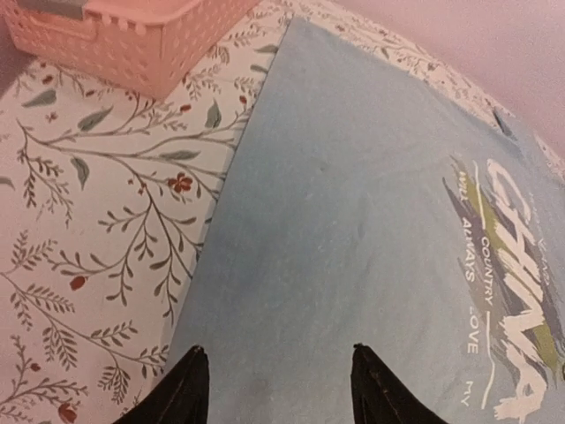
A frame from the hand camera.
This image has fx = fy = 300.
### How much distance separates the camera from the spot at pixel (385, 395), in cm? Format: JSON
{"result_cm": 6.2}

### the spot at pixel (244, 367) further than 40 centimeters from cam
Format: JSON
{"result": false}

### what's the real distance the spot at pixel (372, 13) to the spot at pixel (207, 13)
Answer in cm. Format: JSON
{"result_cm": 34.7}

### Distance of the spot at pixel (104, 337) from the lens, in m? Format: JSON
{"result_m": 0.140}

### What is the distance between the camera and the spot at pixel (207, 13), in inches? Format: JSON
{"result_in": 7.9}

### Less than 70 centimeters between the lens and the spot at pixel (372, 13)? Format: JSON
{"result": true}

